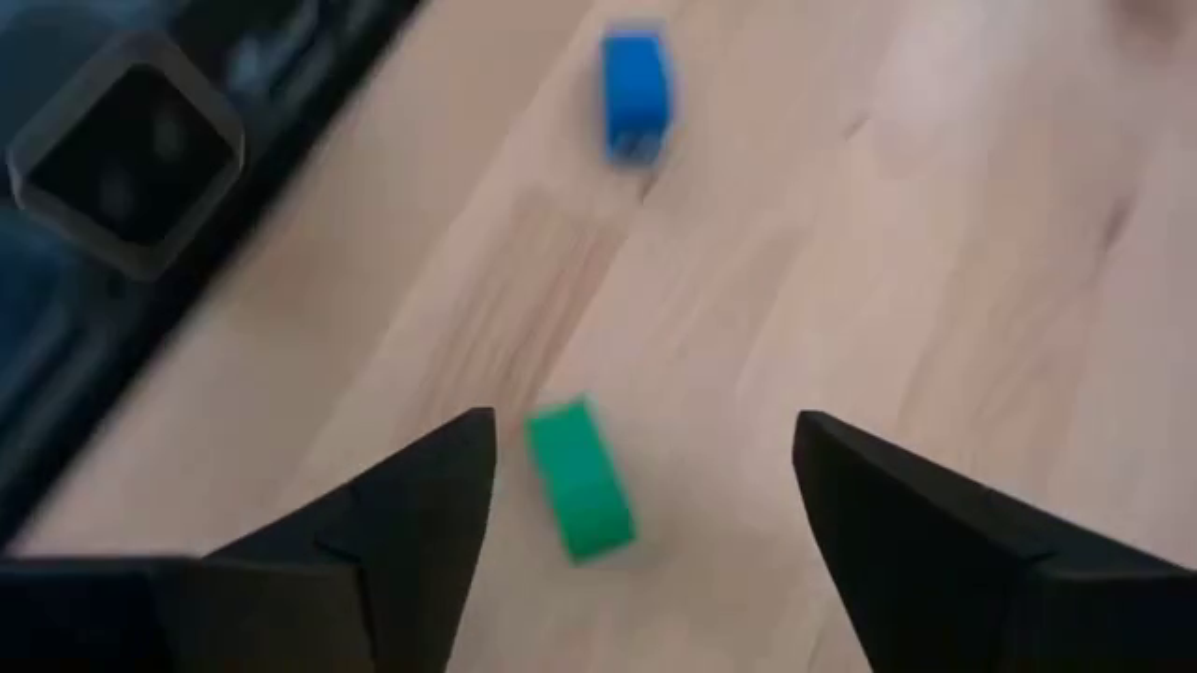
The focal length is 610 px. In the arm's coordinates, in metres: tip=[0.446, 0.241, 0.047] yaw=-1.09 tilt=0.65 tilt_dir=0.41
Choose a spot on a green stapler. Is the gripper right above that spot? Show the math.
Green stapler: pixel (582, 481)
Going straight down, the gripper lands at: (621, 464)
Error right in the picture ≈ -0.012 m
Error up in the picture ≈ -0.006 m
Picture right, in the arm's axes = (cos(yaw), sin(yaw)) = (cos(-1.09), sin(-1.09)) = (0.462, -0.887)
Picture up, in the arm's axes = (-sin(yaw), cos(yaw)) = (0.887, 0.462)
Move = error right · picture right + error up · picture up = -0.012 · (0.462, -0.887) + (-0.006) · (0.887, 0.462) = (-0.011, 0.008) m
Target = tip + move = (0.446, 0.241) + (-0.011, 0.008) = (0.435, 0.249) m
Distance to move = √((-0.011)² + 0.008²) = 0.014 m
Lined up (within 0.02 m)? 0.014 < 0.02, so yes
